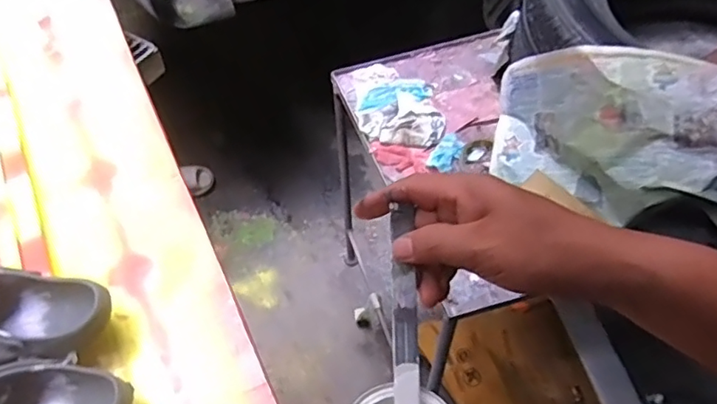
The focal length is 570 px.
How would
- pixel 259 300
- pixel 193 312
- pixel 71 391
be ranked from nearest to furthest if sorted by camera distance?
pixel 71 391 < pixel 193 312 < pixel 259 300

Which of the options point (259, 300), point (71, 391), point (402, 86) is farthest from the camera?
point (259, 300)

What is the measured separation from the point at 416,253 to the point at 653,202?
0.631 metres

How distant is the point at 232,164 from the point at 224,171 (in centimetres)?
3.7

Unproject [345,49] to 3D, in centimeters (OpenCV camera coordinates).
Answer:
(-4.5, -50.8, 191.7)

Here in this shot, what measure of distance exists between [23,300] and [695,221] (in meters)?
0.994

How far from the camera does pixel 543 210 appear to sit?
34.8 cm

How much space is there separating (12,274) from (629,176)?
2.838 feet

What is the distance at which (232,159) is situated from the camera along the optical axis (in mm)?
1996

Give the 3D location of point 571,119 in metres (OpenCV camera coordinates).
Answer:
(0.332, -0.129, 0.932)

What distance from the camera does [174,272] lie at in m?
0.810

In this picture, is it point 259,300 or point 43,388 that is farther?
point 259,300

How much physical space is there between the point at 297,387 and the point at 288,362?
7.4 centimetres

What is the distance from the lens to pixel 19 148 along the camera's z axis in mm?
917

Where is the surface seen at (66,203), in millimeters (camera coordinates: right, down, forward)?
(-466, 2, 867)

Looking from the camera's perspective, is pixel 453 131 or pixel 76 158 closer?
pixel 76 158

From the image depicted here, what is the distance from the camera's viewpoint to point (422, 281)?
0.377 metres

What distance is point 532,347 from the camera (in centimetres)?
144.2

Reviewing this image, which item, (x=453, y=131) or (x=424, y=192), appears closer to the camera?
(x=424, y=192)

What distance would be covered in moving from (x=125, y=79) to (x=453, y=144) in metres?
0.610

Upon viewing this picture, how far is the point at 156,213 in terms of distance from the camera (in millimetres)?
865

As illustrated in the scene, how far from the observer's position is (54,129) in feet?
3.084

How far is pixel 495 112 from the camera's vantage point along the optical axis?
113.2cm
